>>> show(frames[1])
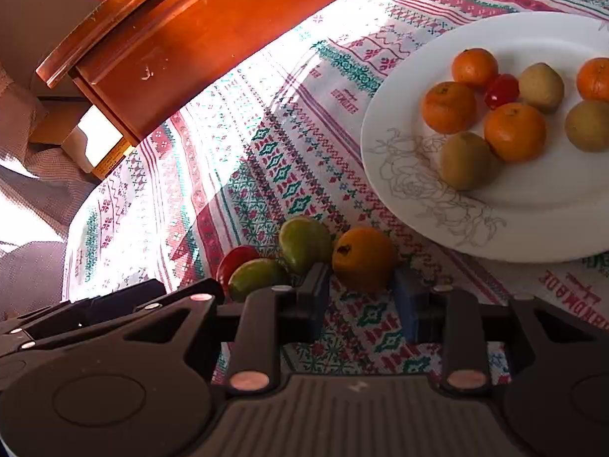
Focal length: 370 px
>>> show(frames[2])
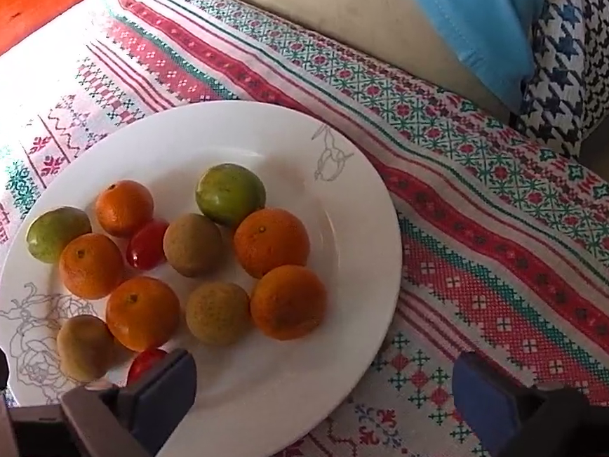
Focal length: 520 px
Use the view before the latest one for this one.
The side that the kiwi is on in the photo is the right.
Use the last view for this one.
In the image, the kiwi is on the left.
